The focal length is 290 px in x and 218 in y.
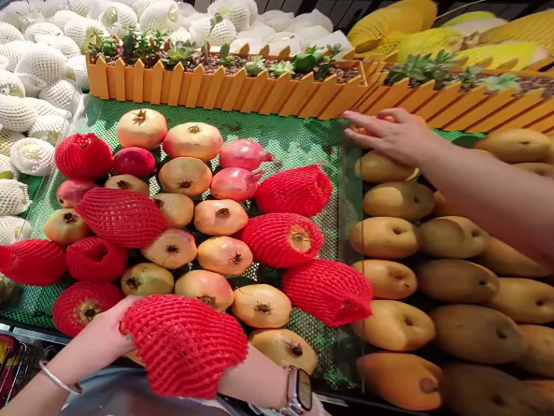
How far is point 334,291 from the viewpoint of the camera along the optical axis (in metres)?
0.440

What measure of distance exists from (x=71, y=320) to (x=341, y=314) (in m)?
0.340

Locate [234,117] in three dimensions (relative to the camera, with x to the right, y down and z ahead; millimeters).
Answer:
(-81, -247, 663)

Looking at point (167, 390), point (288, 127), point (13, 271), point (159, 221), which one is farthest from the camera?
point (288, 127)

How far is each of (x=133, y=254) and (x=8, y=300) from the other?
0.235m

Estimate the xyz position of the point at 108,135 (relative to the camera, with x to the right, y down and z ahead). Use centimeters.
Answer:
(-31.4, -20.6, 54.6)

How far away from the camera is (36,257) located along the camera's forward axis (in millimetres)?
301

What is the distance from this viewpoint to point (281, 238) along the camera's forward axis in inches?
18.27

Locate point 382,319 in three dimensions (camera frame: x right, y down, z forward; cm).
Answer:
(13.0, 20.3, 50.6)

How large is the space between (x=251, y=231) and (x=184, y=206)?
11.3 cm

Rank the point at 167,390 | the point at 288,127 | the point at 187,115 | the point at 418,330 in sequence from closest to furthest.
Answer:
the point at 167,390 < the point at 418,330 < the point at 187,115 < the point at 288,127

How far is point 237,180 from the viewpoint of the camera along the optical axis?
0.519 meters

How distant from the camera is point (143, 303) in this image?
28.0 cm

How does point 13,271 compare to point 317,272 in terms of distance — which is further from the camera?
point 317,272

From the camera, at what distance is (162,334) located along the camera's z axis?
0.796 ft

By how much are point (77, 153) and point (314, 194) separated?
366 mm

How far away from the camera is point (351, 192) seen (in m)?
0.670

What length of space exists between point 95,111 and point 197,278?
19.95 inches

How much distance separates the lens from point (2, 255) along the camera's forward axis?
0.277 meters

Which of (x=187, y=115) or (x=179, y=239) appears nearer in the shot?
(x=179, y=239)

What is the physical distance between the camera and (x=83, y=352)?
0.769 feet

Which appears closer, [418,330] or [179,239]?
[179,239]

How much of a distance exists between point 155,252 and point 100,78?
481 millimetres
